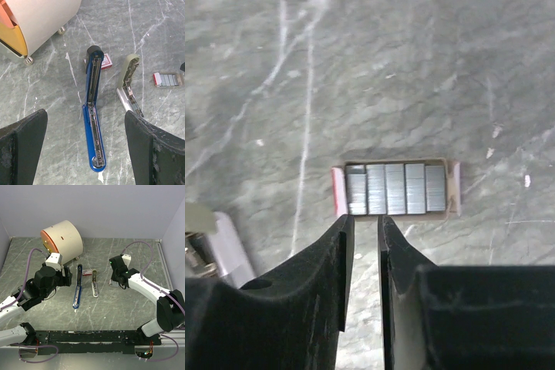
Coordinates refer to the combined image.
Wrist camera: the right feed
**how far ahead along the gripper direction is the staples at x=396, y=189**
Looks like 2.4 inches.

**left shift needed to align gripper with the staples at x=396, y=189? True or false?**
false

